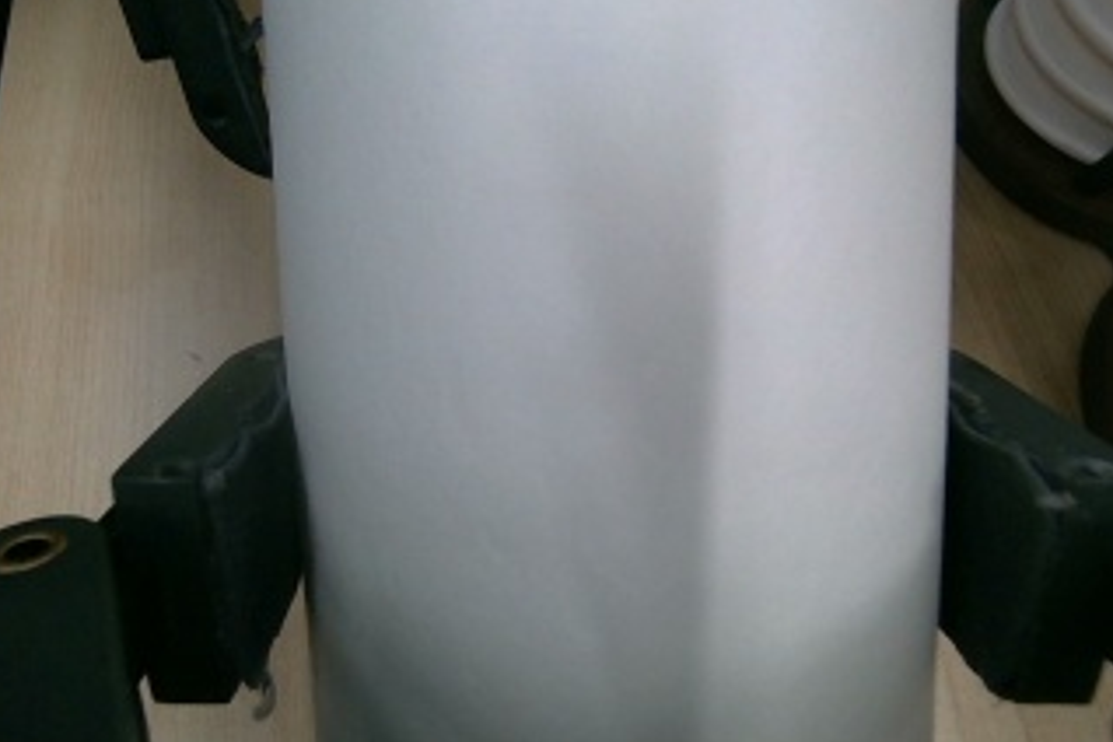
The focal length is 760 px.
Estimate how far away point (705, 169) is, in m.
0.057
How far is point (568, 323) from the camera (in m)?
0.059
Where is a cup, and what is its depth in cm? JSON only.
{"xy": [610, 341], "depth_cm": 5.9}
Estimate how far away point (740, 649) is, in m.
0.062
